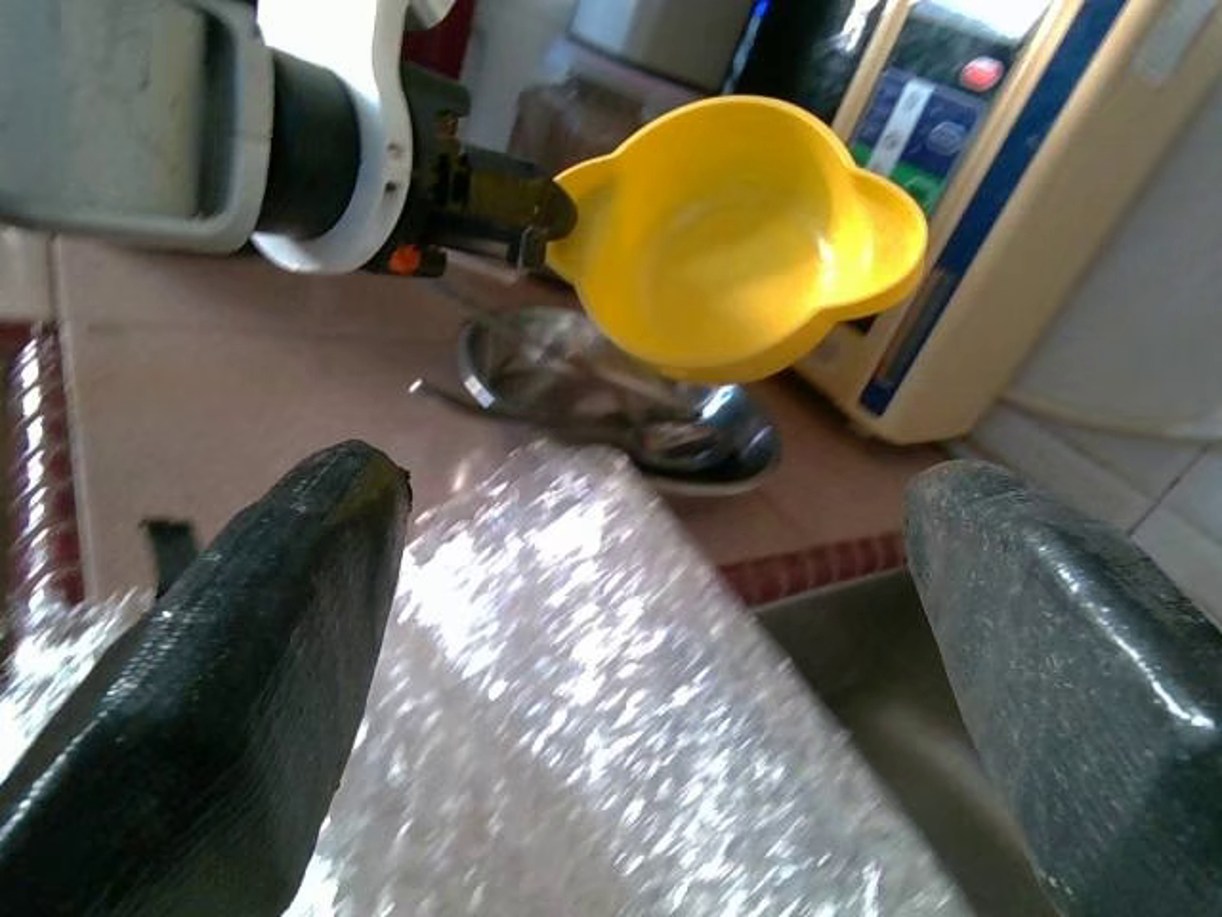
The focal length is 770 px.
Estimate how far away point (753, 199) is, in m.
0.302
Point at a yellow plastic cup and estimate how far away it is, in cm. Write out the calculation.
Position in the image: (732, 234)
Endpoints: (592, 316), (856, 167)
Size in pixels = √((856 - 592)² + (316 - 167)²) = 303 px
Real size ≈ 11.1 cm
Distance = focal length · real size / size in pixels = 770 · 11.1 / 303 = 28.2 cm
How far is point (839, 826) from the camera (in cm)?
17.2
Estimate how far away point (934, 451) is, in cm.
51.2
